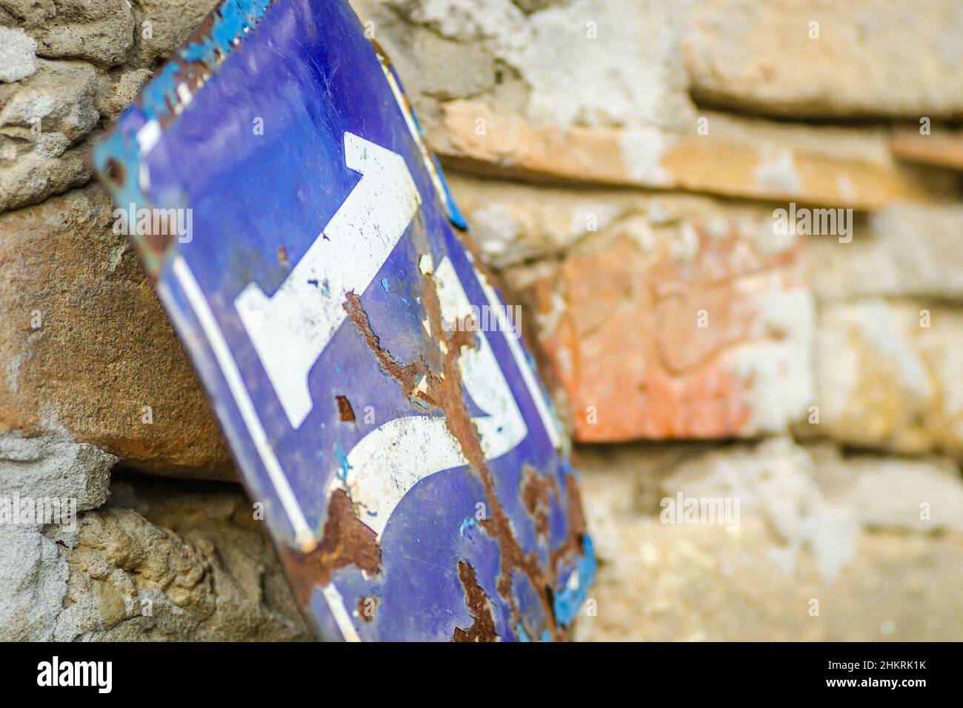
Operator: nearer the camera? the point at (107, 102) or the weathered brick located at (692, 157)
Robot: the point at (107, 102)
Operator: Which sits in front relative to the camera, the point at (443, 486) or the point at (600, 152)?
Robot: the point at (443, 486)
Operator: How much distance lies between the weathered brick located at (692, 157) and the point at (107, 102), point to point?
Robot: 20.4 cm
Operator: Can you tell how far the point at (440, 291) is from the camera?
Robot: 32.8 cm
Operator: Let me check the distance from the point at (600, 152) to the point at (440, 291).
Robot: 10.3 cm
